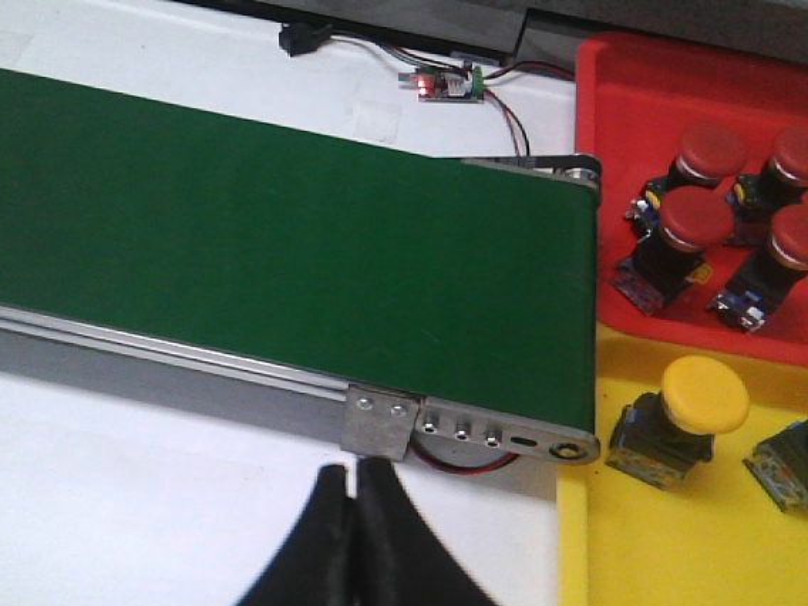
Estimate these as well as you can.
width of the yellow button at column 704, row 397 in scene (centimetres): 4
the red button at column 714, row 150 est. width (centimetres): 4
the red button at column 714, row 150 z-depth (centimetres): 39
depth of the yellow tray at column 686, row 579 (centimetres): 34
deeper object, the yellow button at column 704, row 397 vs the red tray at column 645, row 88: red tray
